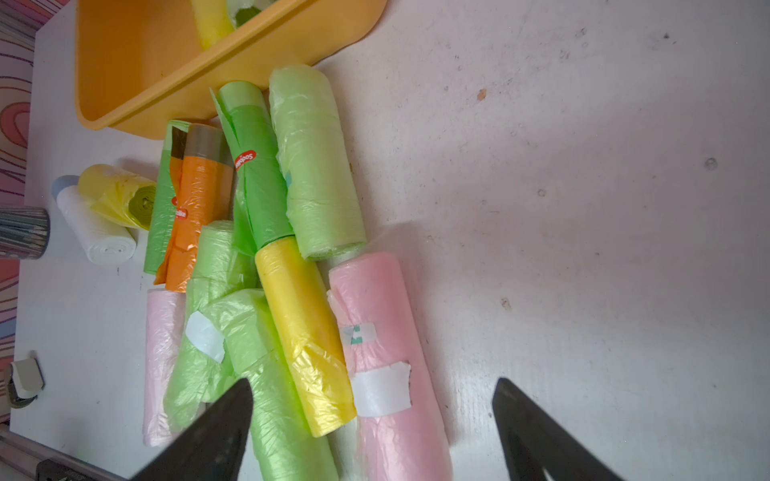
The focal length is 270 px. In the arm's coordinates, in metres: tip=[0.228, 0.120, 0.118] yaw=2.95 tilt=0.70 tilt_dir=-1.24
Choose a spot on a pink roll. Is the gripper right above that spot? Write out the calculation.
Pink roll: at (387, 354)
Where the gripper would land: (431, 334)
Error right in the image: about -0.019 m
Error up in the image: about -0.006 m
Image right, in the arm's axes = (cos(yaw), sin(yaw)) = (cos(2.95), sin(2.95)) = (-0.982, 0.190)
Image up, in the arm's axes = (-sin(yaw), cos(yaw)) = (-0.190, -0.982)
Move = error right * image right + error up * image up = -0.019 * (-0.982, 0.190) + (-0.006) * (-0.190, -0.982) = (0.020, 0.002) m
Goal = tip + move = (0.228, 0.120) + (0.020, 0.002) = (0.248, 0.122) m
Length of the move = sqrt(0.020^2 + 0.002^2) = 0.02010 m
Lined up (within 0.02 m)? 0.02010 >= 0.02, so no
